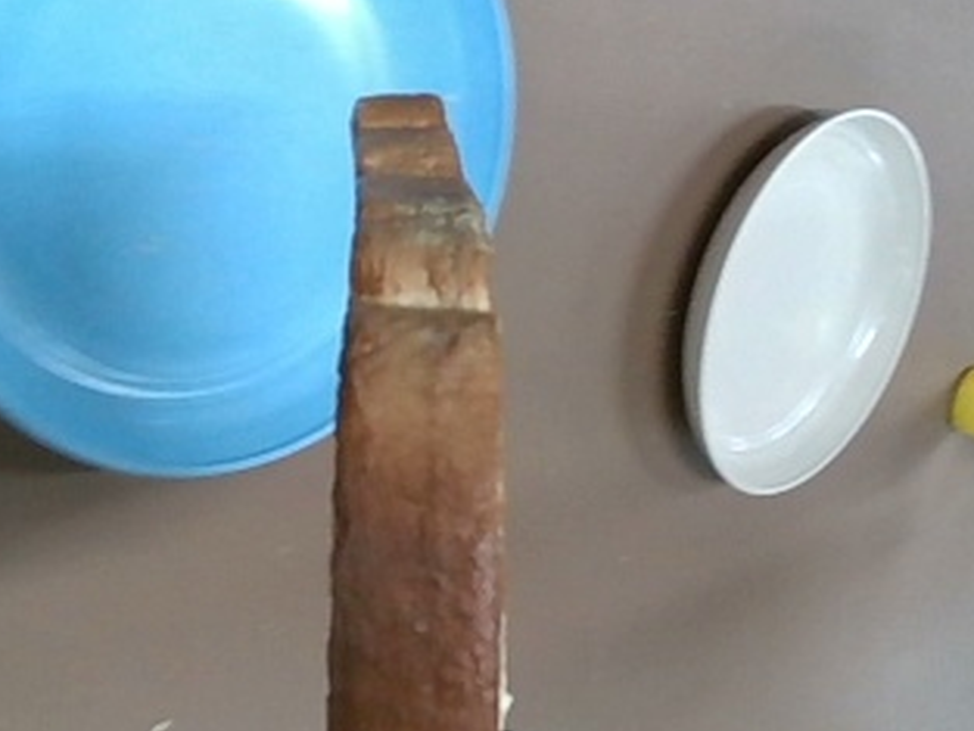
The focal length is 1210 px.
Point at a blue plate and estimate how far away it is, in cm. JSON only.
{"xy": [129, 116], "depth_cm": 33.4}
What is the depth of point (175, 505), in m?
0.397
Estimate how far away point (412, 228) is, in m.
0.148
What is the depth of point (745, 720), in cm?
75.9
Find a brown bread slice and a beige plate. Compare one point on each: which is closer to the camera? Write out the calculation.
Brown bread slice: at (421, 489), depth ≈ 11.8 cm
Beige plate: at (810, 297), depth ≈ 63.8 cm
Comparison: 11.8 < 63.8
Answer: brown bread slice
